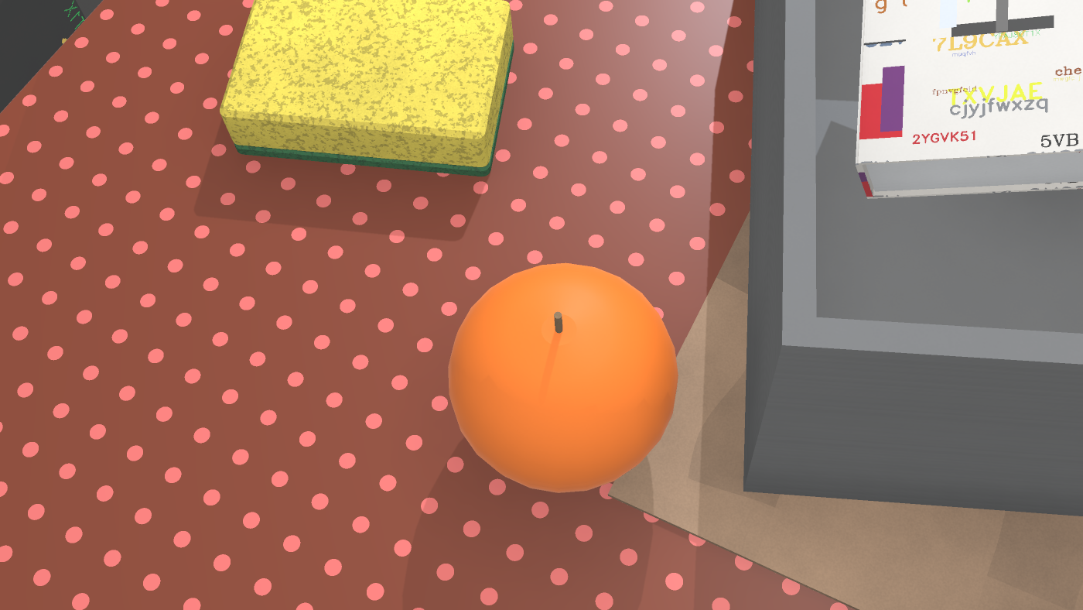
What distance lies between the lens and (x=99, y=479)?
1.573ft

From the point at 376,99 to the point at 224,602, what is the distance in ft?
0.67

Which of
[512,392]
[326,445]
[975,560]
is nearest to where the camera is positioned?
[512,392]

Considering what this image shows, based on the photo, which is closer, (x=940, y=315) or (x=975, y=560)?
(x=975, y=560)

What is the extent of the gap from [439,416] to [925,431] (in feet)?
0.59

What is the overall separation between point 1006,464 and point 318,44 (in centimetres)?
31.3

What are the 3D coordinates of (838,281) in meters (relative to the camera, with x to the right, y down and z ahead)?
(0.115, -0.009, 0.497)

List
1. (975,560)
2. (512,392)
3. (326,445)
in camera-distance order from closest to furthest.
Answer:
(512,392), (975,560), (326,445)

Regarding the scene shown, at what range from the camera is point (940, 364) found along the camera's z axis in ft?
1.18

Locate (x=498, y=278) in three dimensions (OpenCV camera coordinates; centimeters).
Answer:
(-1.7, -1.1, 51.1)

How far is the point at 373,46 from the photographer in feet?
1.74

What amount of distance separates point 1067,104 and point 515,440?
197mm

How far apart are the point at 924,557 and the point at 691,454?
8.8cm

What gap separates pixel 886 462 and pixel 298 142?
0.870 feet

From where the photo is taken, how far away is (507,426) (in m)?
0.41

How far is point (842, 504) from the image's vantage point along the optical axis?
459 mm

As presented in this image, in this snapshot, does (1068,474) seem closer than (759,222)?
Yes

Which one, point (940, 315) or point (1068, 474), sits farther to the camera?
point (940, 315)

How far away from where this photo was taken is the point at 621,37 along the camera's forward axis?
22.21 inches

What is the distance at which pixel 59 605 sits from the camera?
1.501 ft

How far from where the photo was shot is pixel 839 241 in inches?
19.91

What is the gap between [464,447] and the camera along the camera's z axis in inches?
18.83

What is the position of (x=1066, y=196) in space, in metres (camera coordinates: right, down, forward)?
(0.208, -0.043, 0.510)
